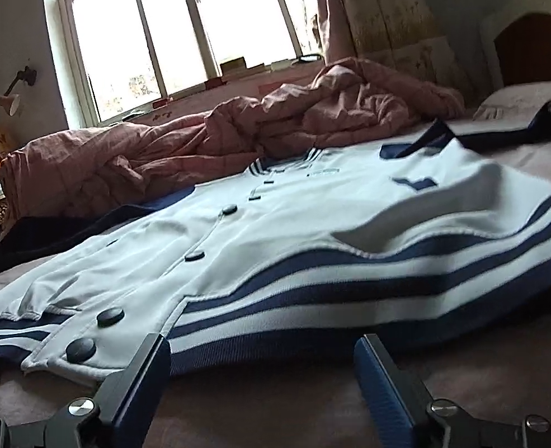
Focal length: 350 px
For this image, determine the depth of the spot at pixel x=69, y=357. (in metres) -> 0.145
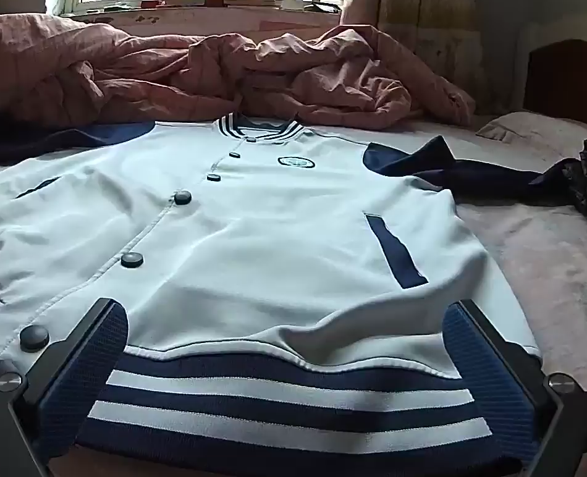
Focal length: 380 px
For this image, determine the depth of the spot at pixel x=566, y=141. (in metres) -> 0.740
